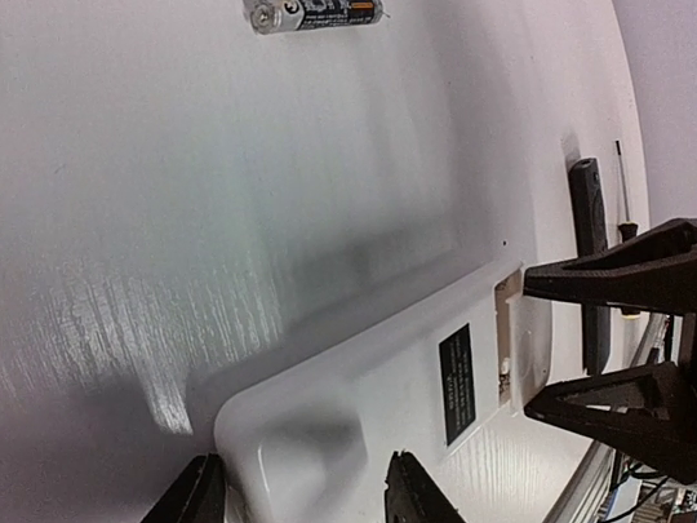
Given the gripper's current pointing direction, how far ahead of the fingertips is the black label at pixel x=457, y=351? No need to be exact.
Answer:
About 0.04 m
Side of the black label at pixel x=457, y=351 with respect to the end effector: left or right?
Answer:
Right
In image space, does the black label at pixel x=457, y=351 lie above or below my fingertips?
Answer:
Above
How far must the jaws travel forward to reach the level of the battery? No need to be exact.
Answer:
About 0.05 m
